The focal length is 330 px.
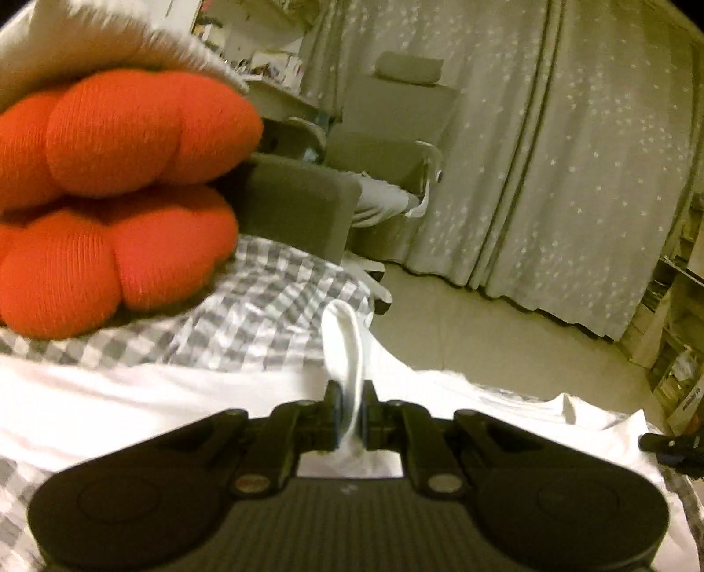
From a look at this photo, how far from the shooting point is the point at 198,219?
0.970ft

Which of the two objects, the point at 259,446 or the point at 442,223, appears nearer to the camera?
the point at 259,446

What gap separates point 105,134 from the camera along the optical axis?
16.6 centimetres

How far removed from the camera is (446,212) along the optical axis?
1.544 meters

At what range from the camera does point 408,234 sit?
161.7cm

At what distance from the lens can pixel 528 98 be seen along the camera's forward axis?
3.921ft

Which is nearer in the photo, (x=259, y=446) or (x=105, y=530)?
(x=105, y=530)

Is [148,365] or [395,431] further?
[148,365]

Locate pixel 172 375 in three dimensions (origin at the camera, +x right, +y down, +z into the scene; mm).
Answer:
(-121, 44, 202)

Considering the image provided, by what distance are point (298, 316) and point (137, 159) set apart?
0.779 feet

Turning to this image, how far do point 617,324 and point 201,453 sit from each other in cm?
226.5

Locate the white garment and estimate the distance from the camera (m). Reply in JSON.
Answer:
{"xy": [185, 396], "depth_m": 0.189}

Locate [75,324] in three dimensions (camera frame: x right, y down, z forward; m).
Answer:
(-0.215, 0.010, 0.195)

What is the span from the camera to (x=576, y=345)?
1506 millimetres

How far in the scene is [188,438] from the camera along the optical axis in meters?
0.076

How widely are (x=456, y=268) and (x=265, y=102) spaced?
3.989 ft

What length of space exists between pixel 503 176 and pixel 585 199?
50.4 cm

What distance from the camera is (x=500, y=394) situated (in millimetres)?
295
